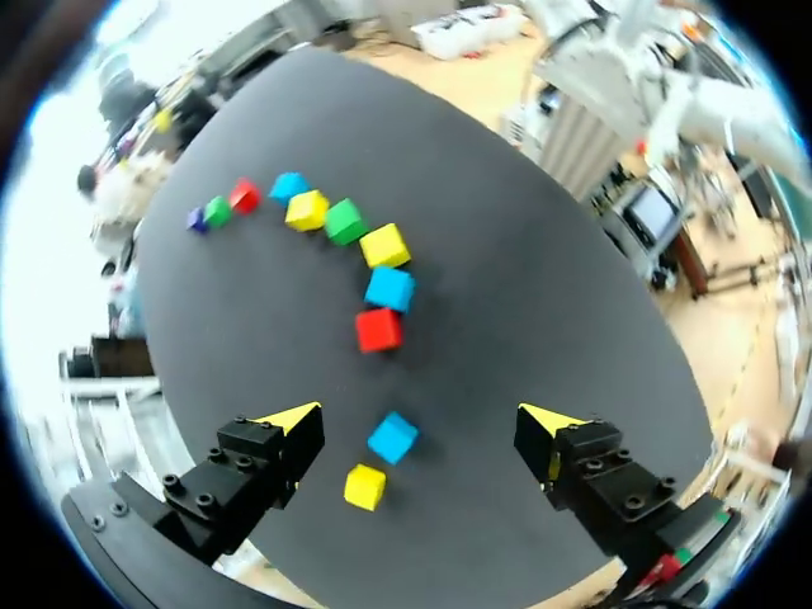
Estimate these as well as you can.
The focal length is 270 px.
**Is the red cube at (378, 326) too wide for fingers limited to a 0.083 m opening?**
No

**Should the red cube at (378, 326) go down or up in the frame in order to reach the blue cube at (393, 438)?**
Down

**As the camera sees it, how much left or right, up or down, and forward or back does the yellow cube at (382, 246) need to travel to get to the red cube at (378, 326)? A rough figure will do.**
Left by 0.00 m, down by 0.07 m, back by 0.01 m

